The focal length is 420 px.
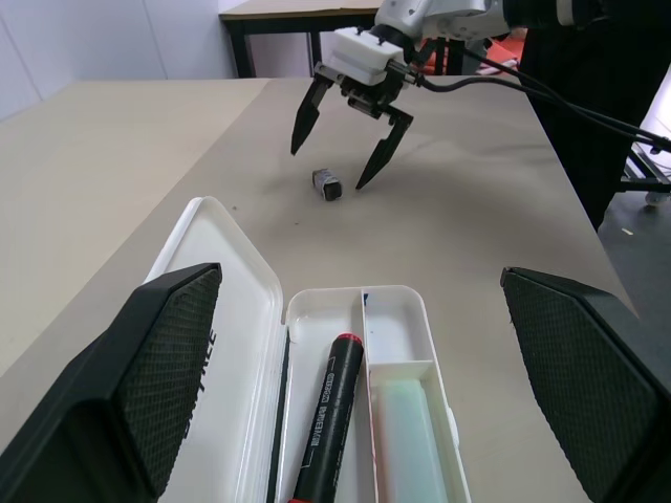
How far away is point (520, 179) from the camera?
1.303ft

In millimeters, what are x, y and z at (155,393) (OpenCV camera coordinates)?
(-29, 23, 66)

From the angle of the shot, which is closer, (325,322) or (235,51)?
(325,322)

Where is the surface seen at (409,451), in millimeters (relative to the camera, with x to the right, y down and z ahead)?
(35, 93, 193)

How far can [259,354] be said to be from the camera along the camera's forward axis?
0.226m

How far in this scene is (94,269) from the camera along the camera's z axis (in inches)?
13.40

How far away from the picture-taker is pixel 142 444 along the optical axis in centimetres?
6.2

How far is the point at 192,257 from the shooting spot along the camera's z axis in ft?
0.652

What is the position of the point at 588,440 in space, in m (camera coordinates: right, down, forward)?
(0.043, 0.032, 0.069)

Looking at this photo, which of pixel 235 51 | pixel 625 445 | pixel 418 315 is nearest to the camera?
pixel 625 445

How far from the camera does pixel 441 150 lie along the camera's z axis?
45.4 cm

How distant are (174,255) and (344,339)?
0.108 metres

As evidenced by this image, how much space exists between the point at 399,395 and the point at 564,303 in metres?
0.156

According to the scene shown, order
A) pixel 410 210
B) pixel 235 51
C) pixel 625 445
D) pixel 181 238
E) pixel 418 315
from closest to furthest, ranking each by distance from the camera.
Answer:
pixel 625 445 < pixel 181 238 < pixel 418 315 < pixel 410 210 < pixel 235 51

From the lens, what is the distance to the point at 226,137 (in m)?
0.531

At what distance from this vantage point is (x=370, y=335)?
0.257m

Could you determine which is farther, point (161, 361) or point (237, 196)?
point (237, 196)

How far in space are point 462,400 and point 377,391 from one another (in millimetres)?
45

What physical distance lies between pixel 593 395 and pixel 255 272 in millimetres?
204

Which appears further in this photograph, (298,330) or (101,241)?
(101,241)

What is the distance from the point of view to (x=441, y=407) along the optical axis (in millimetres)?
203

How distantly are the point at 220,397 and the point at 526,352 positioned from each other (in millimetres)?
141

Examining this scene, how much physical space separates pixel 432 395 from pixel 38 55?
829 mm
